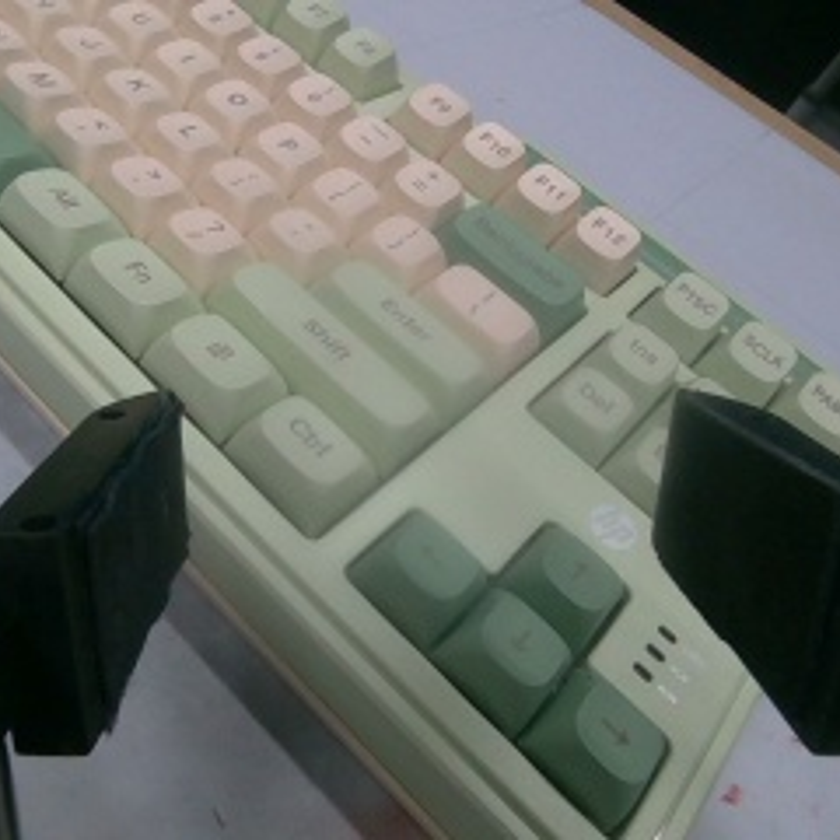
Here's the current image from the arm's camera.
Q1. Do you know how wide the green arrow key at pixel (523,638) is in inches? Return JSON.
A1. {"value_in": 0.7}

